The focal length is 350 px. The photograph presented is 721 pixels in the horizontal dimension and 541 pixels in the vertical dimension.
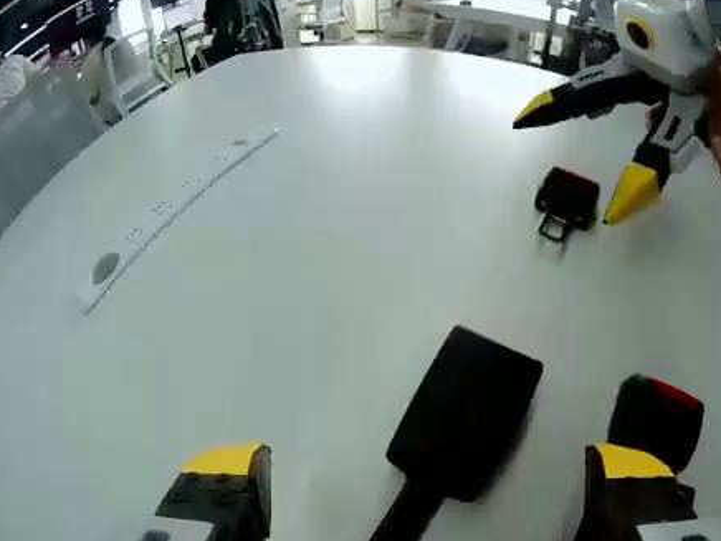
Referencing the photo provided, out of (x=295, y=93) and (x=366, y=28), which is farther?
(x=366, y=28)

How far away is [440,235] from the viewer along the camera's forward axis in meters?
0.248

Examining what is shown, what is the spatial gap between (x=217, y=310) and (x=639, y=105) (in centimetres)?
70.1

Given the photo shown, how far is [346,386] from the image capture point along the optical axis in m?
0.183

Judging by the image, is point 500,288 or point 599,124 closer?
point 500,288

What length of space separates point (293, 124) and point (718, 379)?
1.635 feet

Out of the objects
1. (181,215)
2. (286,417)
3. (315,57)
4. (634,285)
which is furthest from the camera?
(315,57)

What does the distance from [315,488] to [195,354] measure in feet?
0.378

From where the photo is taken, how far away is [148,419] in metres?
0.180

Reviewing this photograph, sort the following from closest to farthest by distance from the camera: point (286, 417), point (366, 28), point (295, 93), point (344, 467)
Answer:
point (344, 467) < point (286, 417) < point (295, 93) < point (366, 28)

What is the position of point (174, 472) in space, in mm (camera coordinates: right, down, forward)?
(-113, 112, 157)

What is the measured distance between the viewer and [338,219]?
0.898ft

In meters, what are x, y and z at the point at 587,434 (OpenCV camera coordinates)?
(0.116, 0.087, 0.140)

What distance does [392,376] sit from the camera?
183 mm

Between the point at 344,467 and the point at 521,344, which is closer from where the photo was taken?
the point at 344,467

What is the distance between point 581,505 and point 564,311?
0.120 meters

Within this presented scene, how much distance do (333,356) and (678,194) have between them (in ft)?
1.270

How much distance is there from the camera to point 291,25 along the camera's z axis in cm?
318.8

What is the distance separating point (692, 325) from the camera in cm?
16.3

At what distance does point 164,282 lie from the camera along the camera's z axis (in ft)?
0.841

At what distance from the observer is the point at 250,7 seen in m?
2.281

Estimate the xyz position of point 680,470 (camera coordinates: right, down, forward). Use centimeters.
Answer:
(15.6, 10.4, 9.8)

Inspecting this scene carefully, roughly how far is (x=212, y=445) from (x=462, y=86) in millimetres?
523
